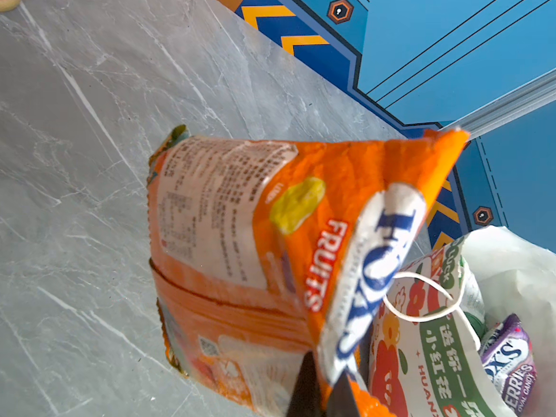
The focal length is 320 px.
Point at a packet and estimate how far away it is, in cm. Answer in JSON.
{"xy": [507, 355], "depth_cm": 32.0}
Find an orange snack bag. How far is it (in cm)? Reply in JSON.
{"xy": [284, 224], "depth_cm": 7.9}
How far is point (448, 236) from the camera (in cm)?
80.5
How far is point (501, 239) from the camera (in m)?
0.35
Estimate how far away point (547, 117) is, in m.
0.71
